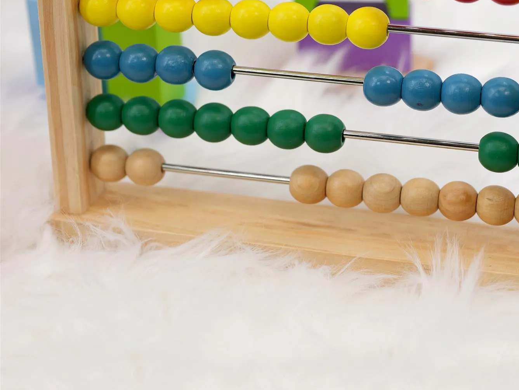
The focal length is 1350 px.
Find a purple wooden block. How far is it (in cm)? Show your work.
Position in the image: (361, 55)
Opposite edges: (301, 40), (410, 50)
Apparent size = √((410 − 301)² + (50 − 40)²) = 109 px
Real size ≈ 6.7 cm
Depth = focal length × real size ÷ apparent size = 1350 × 6.7 ÷ 109 = 83.0 cm
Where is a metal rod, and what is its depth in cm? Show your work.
Position in the image: (409, 140)
Opposite edges: (342, 133), (476, 147)
Apparent size = √((476 − 342)² + (147 − 133)²) = 135 px
Real size ≈ 6.6 cm
Depth = focal length × real size ÷ apparent size = 1350 × 6.6 ÷ 135 = 66.0 cm
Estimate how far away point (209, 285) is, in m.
0.647
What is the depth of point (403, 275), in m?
0.653
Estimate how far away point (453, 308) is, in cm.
62.9
